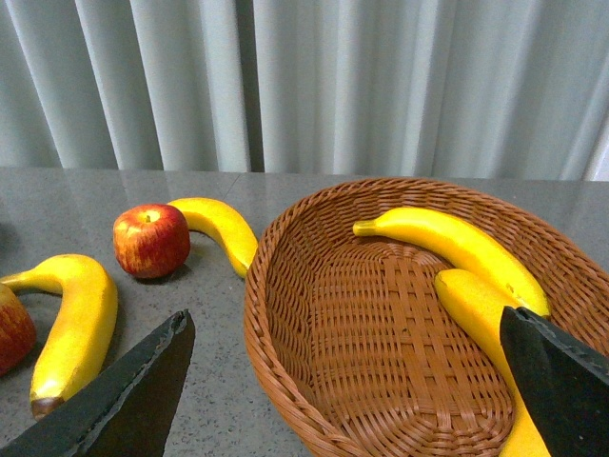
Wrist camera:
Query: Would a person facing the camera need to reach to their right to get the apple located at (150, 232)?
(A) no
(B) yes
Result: B
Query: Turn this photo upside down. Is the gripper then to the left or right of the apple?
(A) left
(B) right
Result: A
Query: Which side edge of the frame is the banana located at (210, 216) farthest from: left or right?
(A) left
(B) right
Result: B
